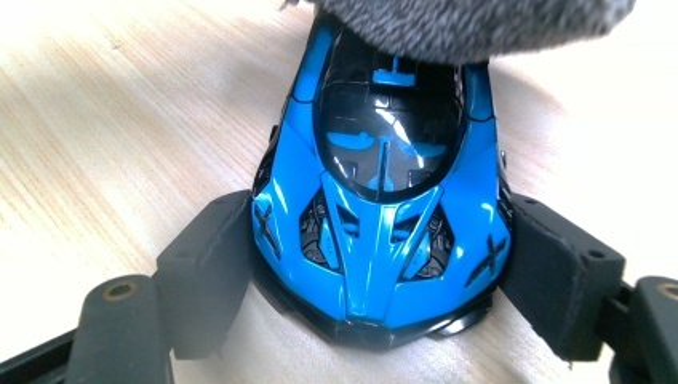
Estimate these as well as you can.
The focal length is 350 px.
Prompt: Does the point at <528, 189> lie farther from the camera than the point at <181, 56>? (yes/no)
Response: no

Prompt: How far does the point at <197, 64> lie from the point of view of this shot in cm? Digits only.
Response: 15.1

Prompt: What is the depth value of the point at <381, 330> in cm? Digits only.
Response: 7.9

